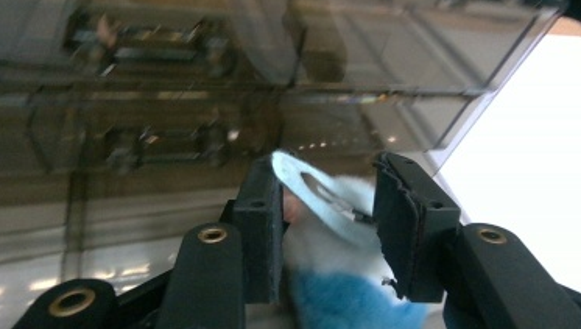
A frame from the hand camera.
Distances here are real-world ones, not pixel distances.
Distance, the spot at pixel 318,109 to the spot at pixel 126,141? 0.059 m
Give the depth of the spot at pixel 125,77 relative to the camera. 0.083 m
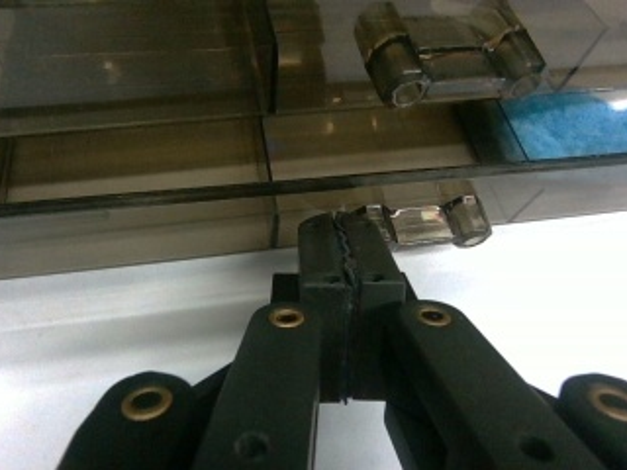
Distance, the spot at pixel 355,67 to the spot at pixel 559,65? 0.049 m
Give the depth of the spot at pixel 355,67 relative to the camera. 0.086 m
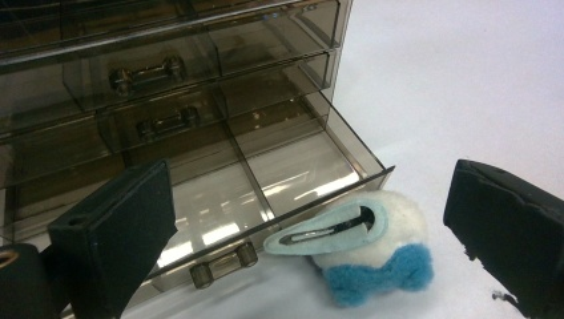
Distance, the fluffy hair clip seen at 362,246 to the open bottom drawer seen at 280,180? 0.079 m
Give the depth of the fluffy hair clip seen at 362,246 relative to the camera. 0.145 m
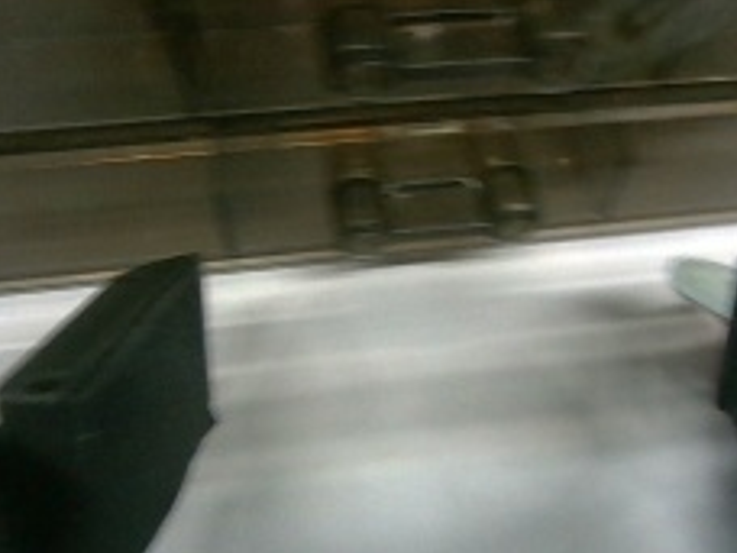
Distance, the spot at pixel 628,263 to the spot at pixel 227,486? 0.085 m
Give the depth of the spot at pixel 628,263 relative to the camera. 0.135 m
